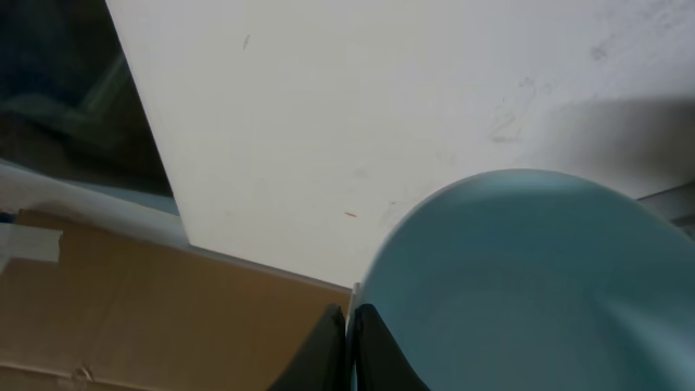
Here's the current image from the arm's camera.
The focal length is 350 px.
Is the separation between pixel (400, 86) and the camera under 9.1 cm? (Y/N)
Answer:
N
How far apart are pixel (262, 339) and the plain white panel near (358, 109) in real space, point to point? Tell me briefly.
Answer:
Around 51.4 cm, point to point.
Check whether pixel (459, 326) lies at a greater depth than the plain white panel near (358, 109). (Y/N)
Answer:
N
